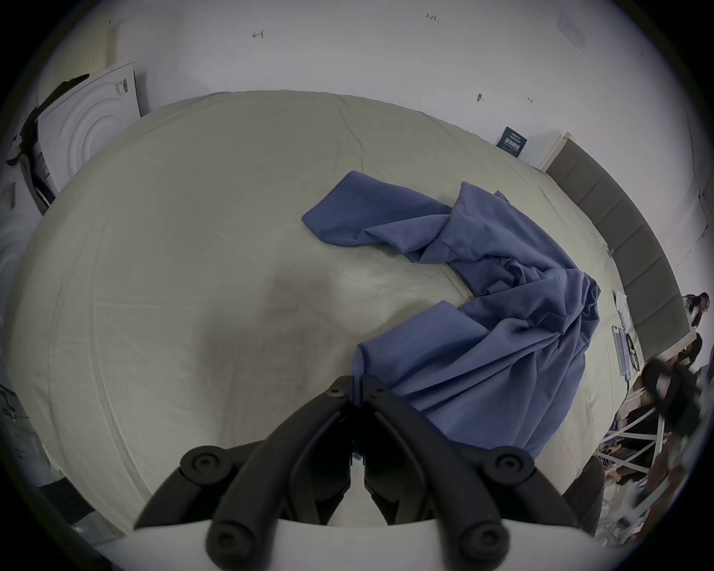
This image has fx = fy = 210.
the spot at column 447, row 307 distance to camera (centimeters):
14.0
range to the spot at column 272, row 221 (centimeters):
16.9
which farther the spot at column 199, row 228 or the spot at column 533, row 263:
spot at column 533, row 263
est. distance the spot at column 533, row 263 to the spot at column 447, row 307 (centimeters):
15.2
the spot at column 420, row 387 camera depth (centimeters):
11.7
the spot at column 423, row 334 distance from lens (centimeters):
12.8
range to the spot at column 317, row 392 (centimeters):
11.5
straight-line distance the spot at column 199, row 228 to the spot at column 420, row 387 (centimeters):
21.3
